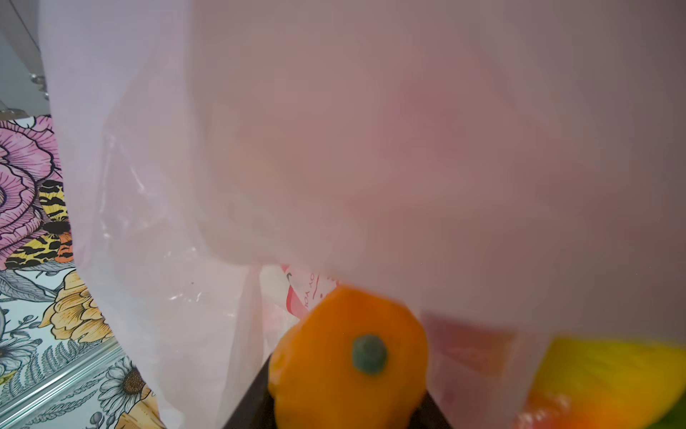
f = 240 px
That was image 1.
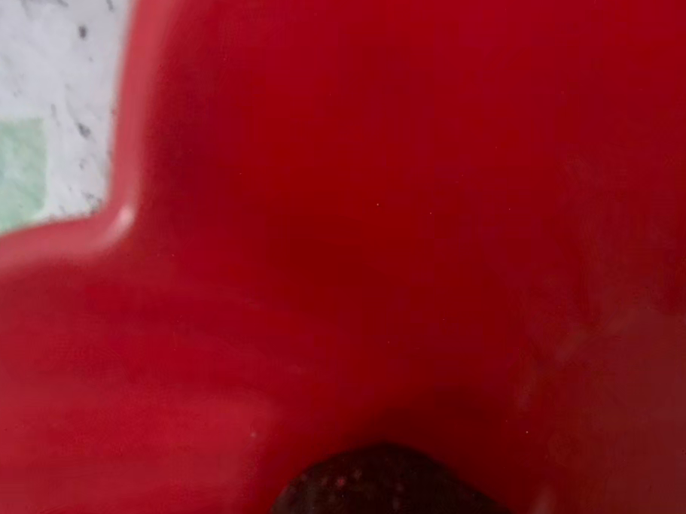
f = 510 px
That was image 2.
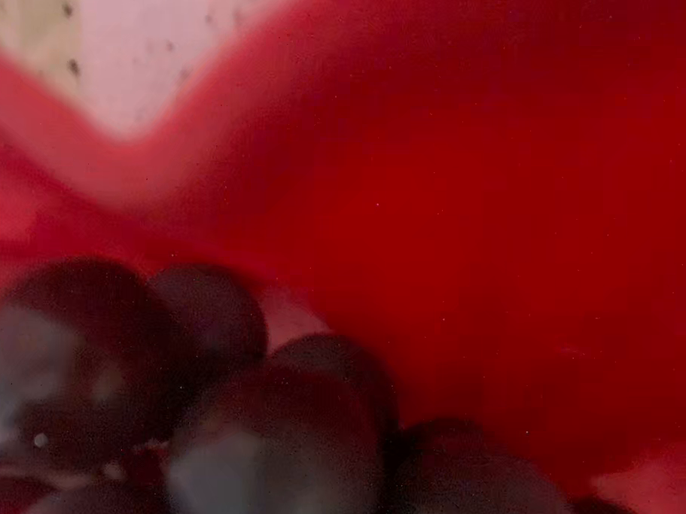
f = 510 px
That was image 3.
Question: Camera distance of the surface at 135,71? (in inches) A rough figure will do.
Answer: 3

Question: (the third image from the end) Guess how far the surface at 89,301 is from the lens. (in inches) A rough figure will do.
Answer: 19

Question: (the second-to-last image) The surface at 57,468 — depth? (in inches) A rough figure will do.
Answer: 3

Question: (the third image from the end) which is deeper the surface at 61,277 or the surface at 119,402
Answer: surface at 119,402

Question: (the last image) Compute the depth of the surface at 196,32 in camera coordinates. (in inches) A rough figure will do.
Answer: 3

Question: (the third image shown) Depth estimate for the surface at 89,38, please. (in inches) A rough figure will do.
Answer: 3

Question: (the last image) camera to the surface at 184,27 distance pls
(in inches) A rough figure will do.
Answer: 3

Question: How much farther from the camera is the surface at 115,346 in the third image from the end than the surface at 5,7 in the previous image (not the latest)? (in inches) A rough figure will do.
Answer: 20

